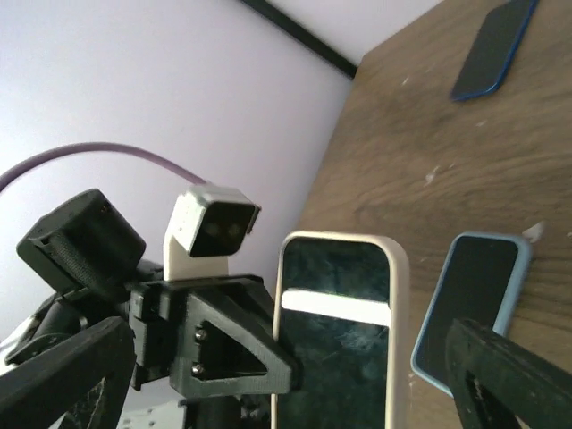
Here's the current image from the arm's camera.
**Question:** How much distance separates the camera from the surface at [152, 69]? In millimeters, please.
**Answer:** 712

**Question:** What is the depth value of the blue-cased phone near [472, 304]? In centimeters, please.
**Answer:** 32.2

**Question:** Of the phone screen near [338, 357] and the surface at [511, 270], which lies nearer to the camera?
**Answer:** phone screen near [338, 357]

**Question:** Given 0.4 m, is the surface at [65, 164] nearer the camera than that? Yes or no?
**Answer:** No

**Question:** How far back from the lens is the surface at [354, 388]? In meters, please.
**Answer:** 0.156

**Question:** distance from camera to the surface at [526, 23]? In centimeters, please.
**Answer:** 42.0

